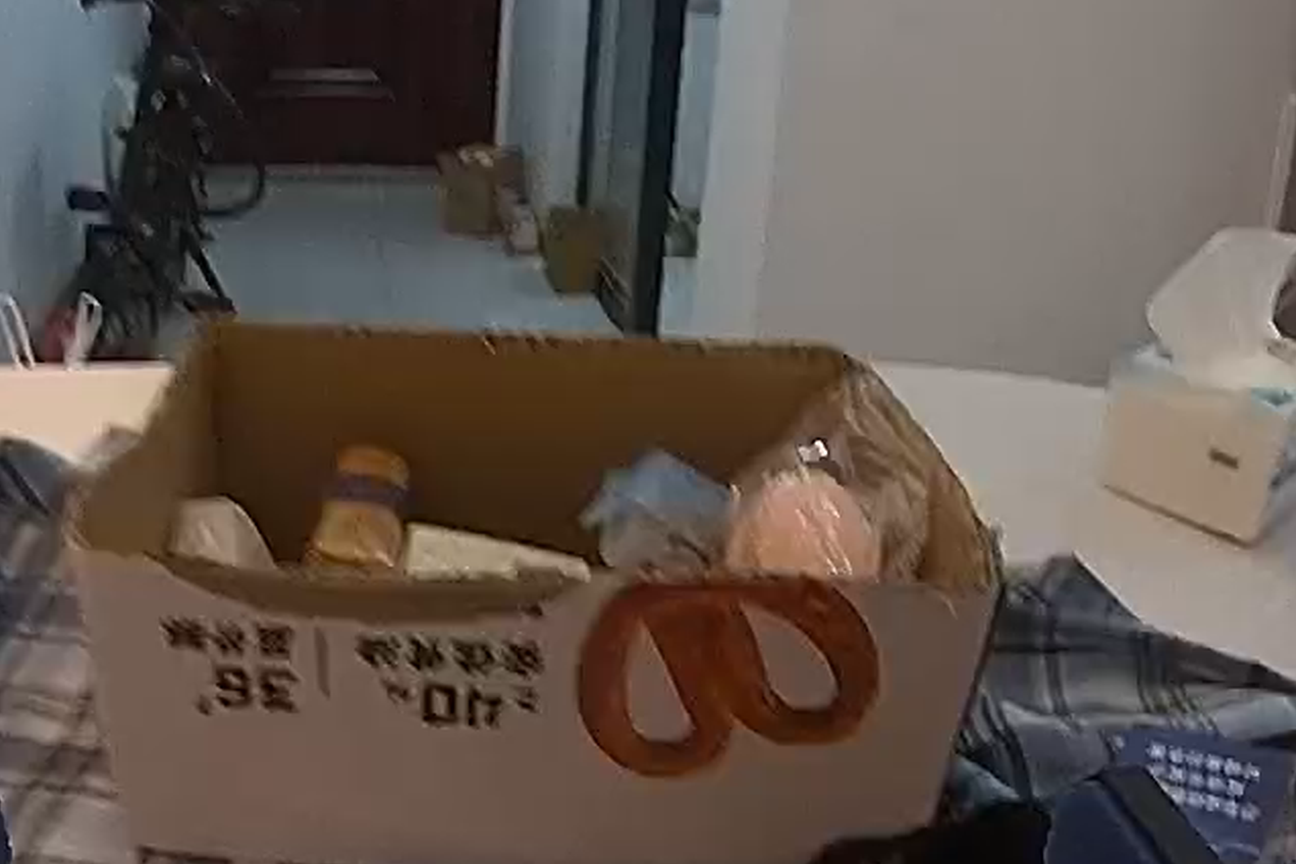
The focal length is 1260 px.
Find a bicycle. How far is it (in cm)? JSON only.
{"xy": [188, 170], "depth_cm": 252.6}
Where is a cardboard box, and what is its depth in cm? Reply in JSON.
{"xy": [618, 730], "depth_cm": 28.0}
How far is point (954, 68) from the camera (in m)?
1.674
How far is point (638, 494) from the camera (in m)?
0.348
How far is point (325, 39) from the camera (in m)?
4.069
